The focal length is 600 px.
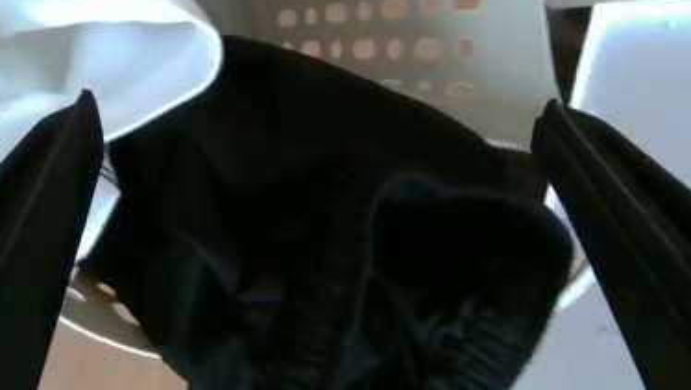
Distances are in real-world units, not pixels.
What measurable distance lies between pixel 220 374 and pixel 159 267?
0.058 m

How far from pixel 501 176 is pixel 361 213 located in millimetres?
97

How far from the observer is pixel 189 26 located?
248 millimetres

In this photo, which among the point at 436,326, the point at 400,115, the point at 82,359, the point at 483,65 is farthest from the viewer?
the point at 82,359

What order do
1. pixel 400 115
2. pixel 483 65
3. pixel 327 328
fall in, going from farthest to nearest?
pixel 483 65
pixel 400 115
pixel 327 328

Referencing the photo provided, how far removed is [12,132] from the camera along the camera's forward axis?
20.9 cm

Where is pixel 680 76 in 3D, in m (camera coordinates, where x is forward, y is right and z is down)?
(0.823, 0.433, -0.156)

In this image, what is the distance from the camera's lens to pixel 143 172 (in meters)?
0.316

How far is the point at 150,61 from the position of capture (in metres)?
0.246

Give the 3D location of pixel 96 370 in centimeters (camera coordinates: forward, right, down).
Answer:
(60.1, -25.0, 17.7)

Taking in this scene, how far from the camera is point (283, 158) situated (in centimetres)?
35.2

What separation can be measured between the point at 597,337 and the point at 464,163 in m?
0.571

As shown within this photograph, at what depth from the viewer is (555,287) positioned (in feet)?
1.095

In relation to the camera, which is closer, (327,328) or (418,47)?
(327,328)

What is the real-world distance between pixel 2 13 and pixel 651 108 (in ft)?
2.728

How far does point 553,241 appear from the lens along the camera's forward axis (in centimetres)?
33.6

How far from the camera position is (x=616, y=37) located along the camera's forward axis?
2.958 feet

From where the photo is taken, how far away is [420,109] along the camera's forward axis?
0.400 metres

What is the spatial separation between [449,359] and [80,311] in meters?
0.185

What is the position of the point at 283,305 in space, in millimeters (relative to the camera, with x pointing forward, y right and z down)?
(296, -30, 53)

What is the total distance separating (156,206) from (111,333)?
2.69 inches
